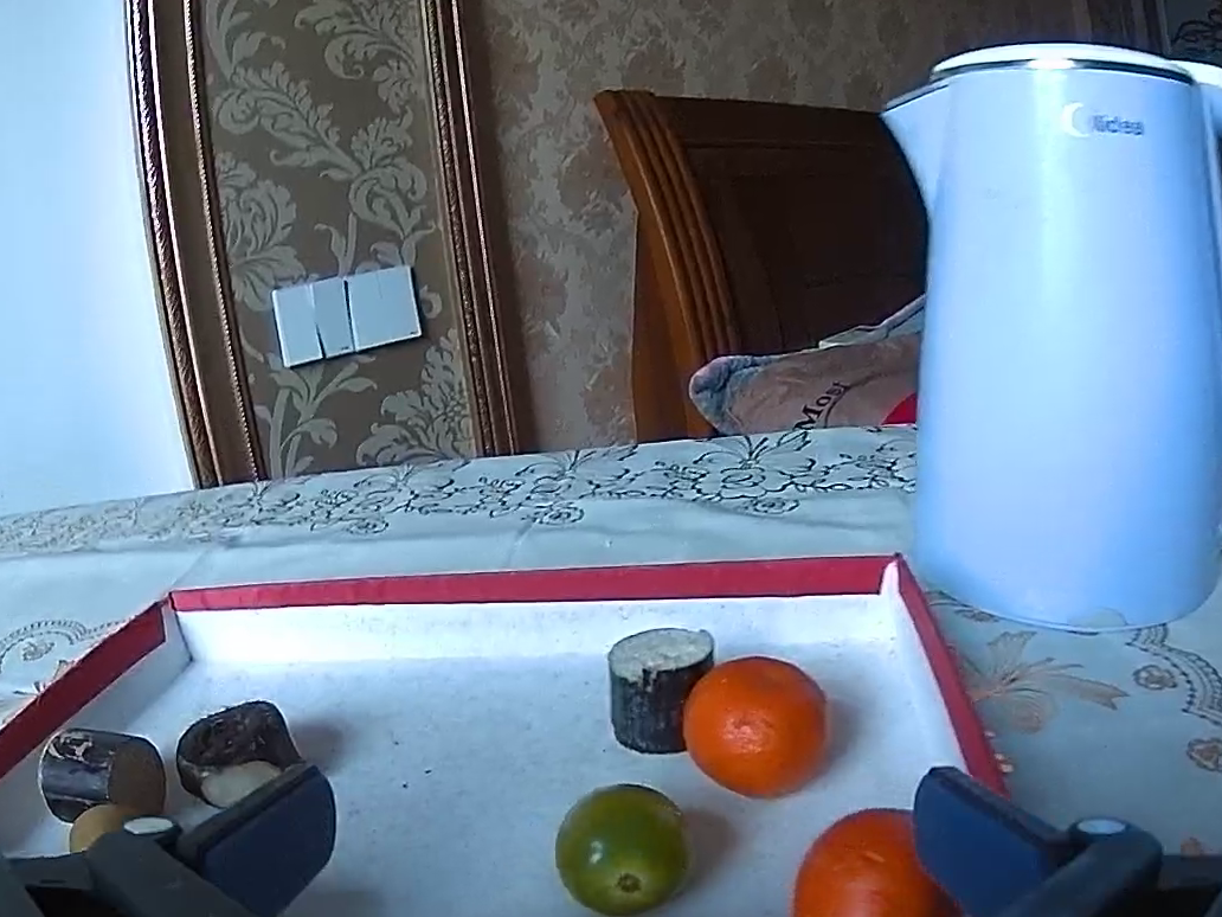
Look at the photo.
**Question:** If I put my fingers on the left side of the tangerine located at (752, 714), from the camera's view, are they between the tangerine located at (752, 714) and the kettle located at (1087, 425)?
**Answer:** no

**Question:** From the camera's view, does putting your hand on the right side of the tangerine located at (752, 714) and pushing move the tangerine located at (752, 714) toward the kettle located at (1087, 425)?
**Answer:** no

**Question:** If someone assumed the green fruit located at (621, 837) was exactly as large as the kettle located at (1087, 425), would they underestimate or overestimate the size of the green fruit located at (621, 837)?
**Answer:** overestimate

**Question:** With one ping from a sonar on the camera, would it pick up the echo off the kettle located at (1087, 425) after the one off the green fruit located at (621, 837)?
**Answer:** yes

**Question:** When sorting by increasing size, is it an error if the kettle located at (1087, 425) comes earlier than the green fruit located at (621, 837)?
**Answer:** yes

